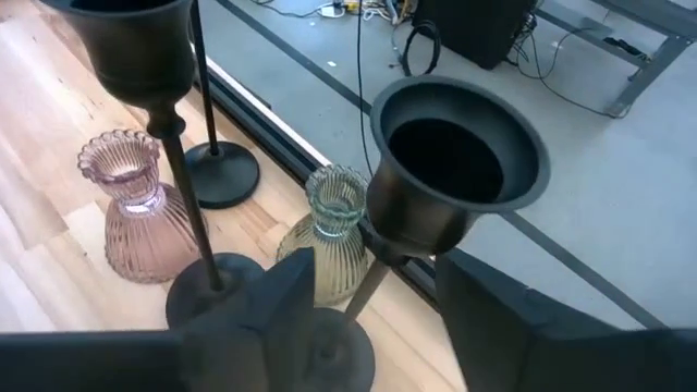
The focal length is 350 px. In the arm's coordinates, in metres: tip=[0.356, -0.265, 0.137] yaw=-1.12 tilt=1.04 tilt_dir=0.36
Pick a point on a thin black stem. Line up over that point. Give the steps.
Thin black stem: at (207, 93)
Spot straight below the gripper: (327, 365)
Offset right in the image ≈ -0.095 m
Offset up in the image ≈ 0.146 m
Image right, in the arm's axes = (cos(yaw), sin(yaw)) = (cos(-1.12), sin(-1.12)) = (0.436, -0.900)
Image up, in the arm's axes = (-sin(yaw), cos(yaw)) = (0.900, 0.436)
Move = offset right × image right + offset up × image up = -0.095 × (0.436, -0.900) + 0.146 × (0.900, 0.436) = (0.090, 0.149) m
Goal = tip + move = (0.356, -0.265) + (0.090, 0.149) = (0.446, -0.116) m
Length of the move = √(0.090² + 0.149²) = 0.174 m
Already lined up (within 0.02 m)? 0.174 ≥ 0.02, so no
